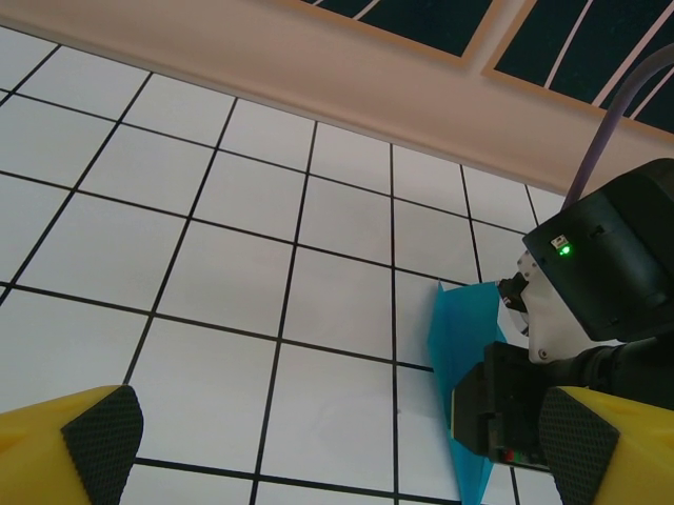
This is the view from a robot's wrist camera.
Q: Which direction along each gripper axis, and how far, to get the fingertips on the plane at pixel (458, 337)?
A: Right 10.6 centimeters; down 15.5 centimeters; forward 22.8 centimeters
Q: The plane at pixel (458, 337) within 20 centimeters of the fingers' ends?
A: No
